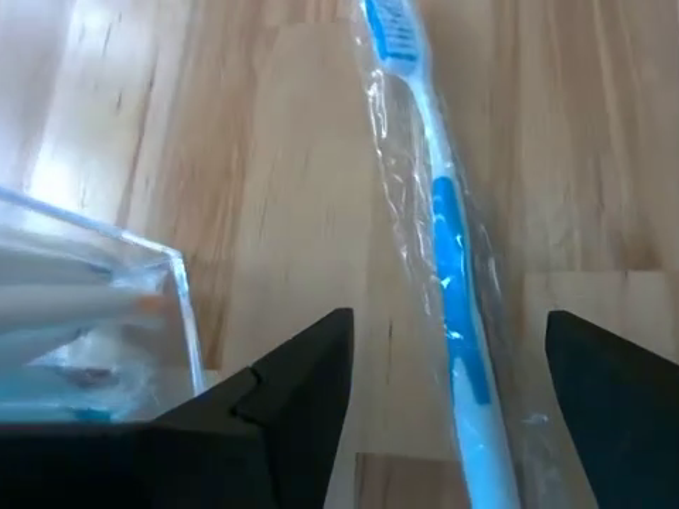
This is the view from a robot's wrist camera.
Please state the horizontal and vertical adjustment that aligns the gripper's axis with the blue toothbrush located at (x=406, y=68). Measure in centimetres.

Go 1.1 cm to the left and 6.2 cm up.

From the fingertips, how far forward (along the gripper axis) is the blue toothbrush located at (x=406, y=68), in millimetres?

38 mm more.

